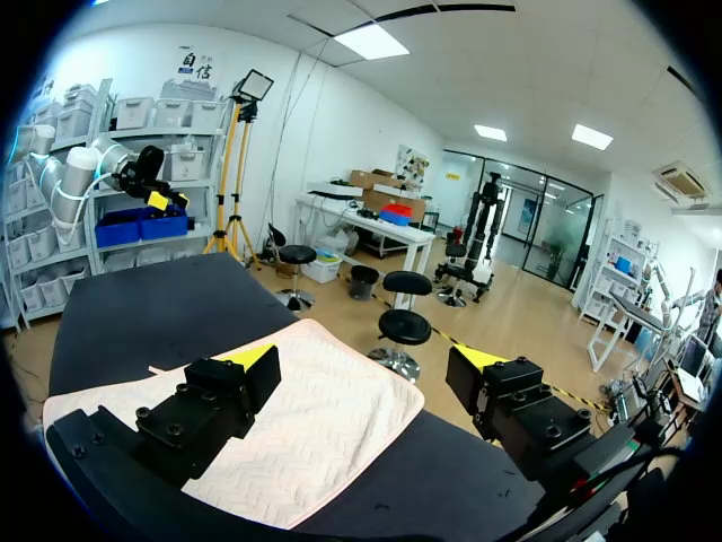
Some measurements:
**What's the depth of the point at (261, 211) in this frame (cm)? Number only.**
215.8

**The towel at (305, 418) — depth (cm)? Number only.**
30.9

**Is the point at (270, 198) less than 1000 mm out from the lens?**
no

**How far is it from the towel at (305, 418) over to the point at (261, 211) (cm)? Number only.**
222.8

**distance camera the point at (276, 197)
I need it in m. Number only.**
2.235

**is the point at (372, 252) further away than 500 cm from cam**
no

